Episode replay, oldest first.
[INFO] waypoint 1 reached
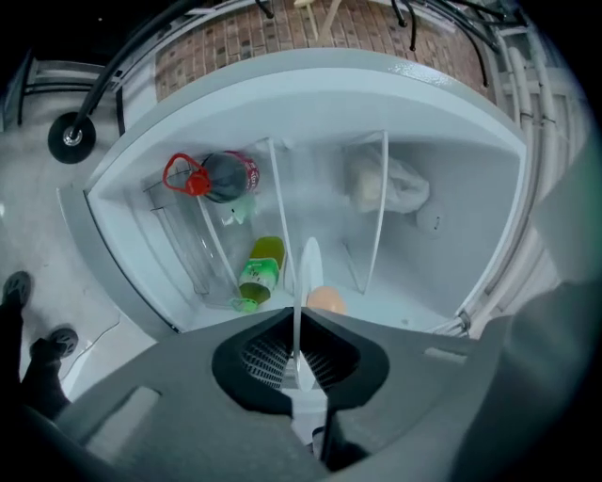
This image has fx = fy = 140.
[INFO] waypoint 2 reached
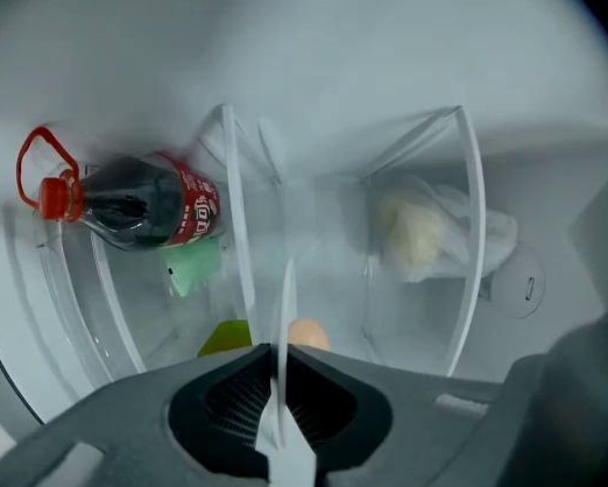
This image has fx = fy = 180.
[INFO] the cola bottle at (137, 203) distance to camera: 4.5 inches
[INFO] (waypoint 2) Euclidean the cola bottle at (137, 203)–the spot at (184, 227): 2.1 inches
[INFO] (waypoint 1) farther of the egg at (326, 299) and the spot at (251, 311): the spot at (251, 311)
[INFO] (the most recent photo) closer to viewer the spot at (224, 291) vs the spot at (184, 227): the spot at (184, 227)
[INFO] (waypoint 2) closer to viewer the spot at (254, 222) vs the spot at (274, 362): the spot at (274, 362)
